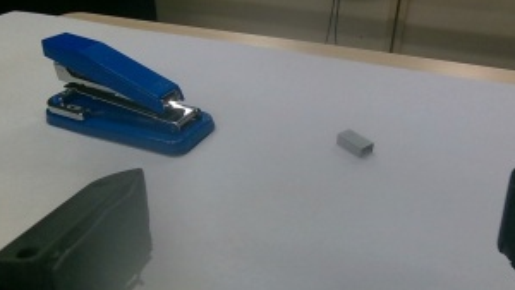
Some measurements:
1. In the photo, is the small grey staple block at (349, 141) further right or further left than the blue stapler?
Right
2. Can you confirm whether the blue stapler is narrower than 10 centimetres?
Yes
